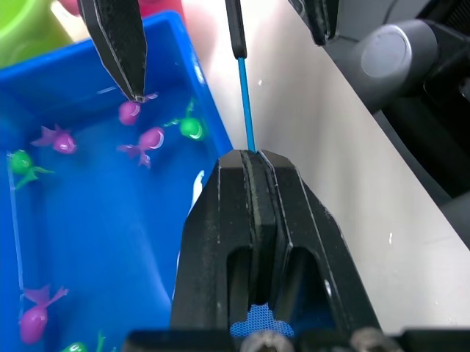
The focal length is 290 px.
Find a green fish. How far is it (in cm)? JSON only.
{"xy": [20, 161], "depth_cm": 23.4}
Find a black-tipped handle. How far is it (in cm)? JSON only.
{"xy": [239, 32], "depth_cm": 9.0}
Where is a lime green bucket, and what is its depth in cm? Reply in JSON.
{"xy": [22, 16], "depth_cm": 22.8}
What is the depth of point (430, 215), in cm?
21.2
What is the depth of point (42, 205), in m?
0.23
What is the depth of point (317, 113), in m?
0.27
